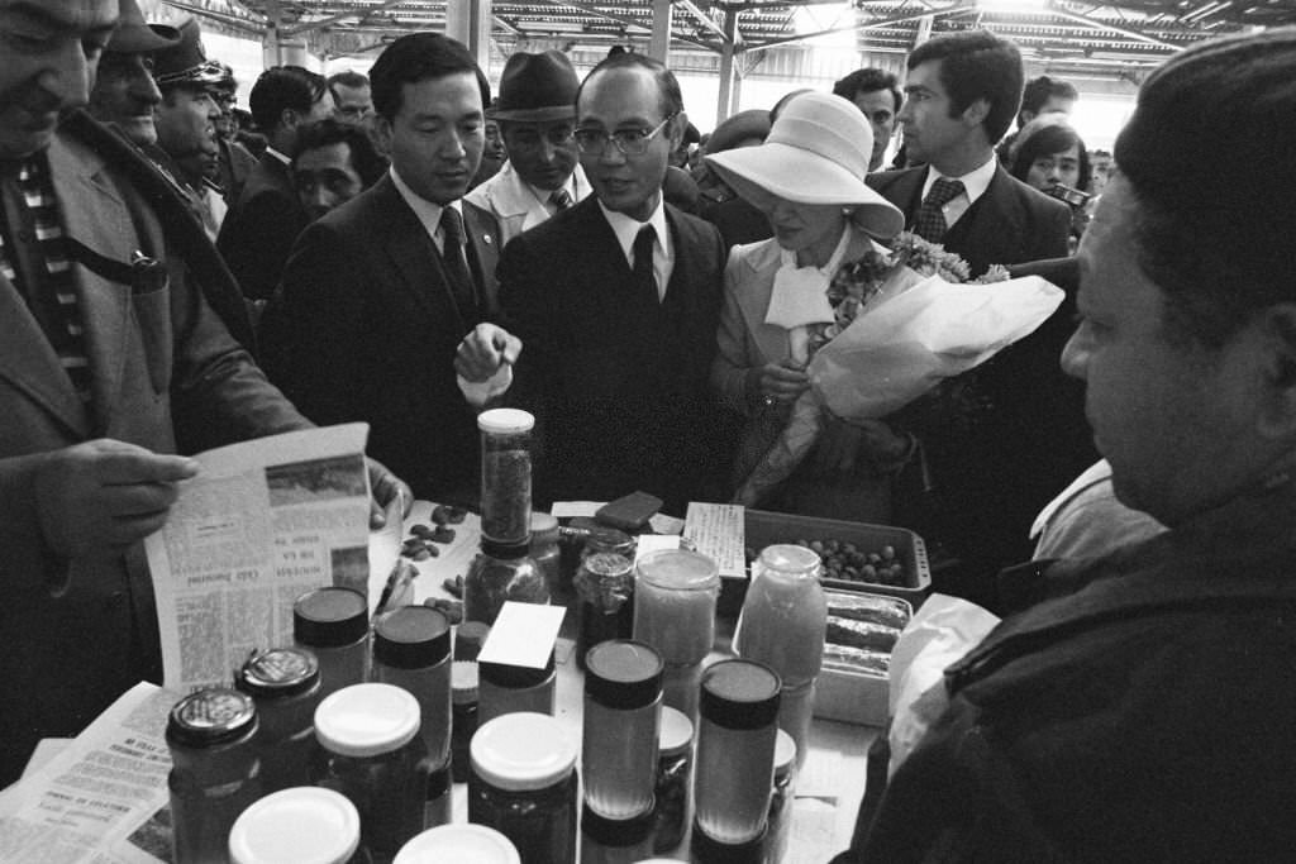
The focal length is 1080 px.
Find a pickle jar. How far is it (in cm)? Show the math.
Pixel: (282, 712)
Opposite edges: (279, 648), (286, 788)
Span in pixels = sqrt((286 - 279)**2 + (788 - 648)**2) = 140 px
Actual span ~ 11.1 cm
Depth = focal length * actual span / span in pixels = 1080 * 11.1 / 140 = 85.6 cm
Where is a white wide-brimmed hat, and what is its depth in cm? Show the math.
Pixel: (813, 162)
Opposite edges: (706, 157), (904, 214)
Span in pixels = sqrt((904 - 706)**2 + (214 - 157)**2) = 206 px
Actual span ~ 33.7 cm
Depth = focal length * actual span / span in pixels = 1080 * 33.7 / 206 = 176.7 cm
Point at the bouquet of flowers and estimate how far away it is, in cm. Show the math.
Pixel: (897, 342)
Opposite edges: (734, 497), (1001, 267)
Span in pixels = sqrt((1001 - 734)**2 + (497 - 267)**2) = 352 px
Actual span ~ 52.3 cm
Depth = focal length * actual span / span in pixels = 1080 * 52.3 / 352 = 160.5 cm
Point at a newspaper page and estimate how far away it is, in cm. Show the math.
Pixel: (257, 545)
Opposite edges: (163, 681), (358, 424)
Span in pixels = sqrt((358 - 163)**2 + (681 - 424)**2) = 323 px
Actual span ~ 29.9 cm
Depth = focal length * actual span / span in pixels = 1080 * 29.9 / 323 = 100.0 cm
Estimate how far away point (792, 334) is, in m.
1.786
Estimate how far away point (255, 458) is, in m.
0.995
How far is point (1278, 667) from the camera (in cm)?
67.3
